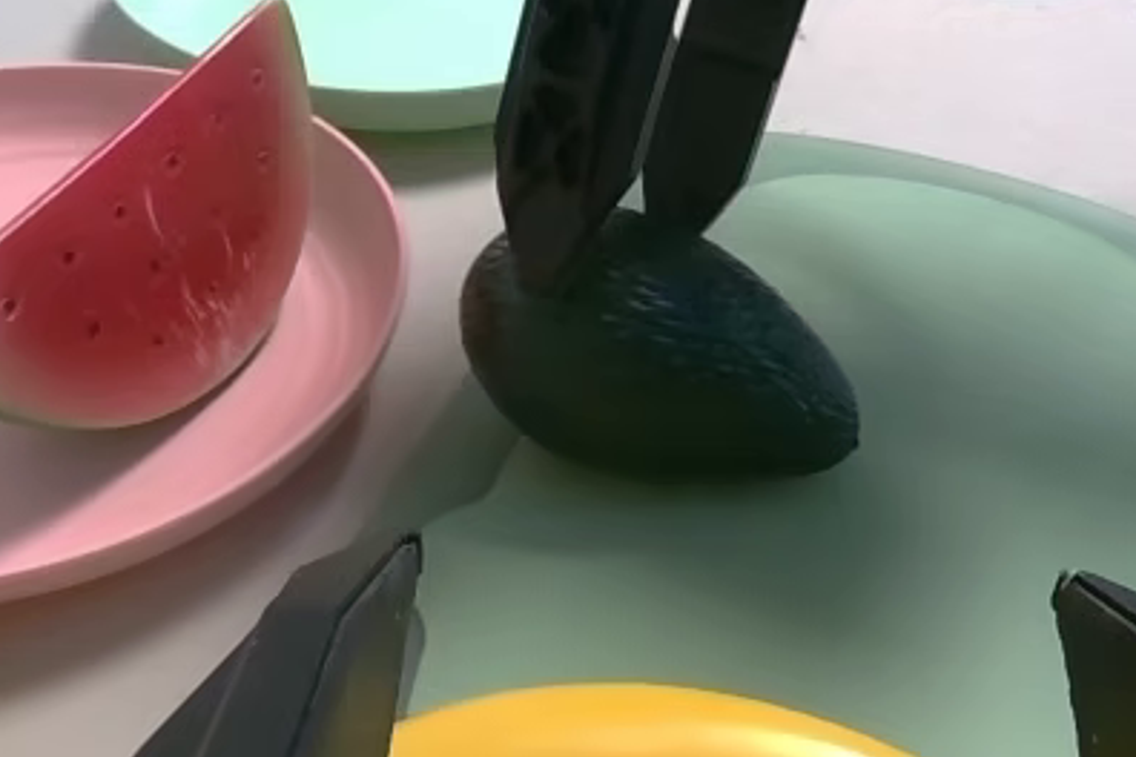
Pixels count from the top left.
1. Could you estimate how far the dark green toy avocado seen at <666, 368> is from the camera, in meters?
0.231 m
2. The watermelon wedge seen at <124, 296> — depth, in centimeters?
22.9 cm
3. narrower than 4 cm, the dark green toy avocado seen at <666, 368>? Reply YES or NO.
NO
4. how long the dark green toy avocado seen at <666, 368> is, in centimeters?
7.7 cm
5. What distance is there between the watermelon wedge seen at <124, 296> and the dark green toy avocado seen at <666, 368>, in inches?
4.4 in
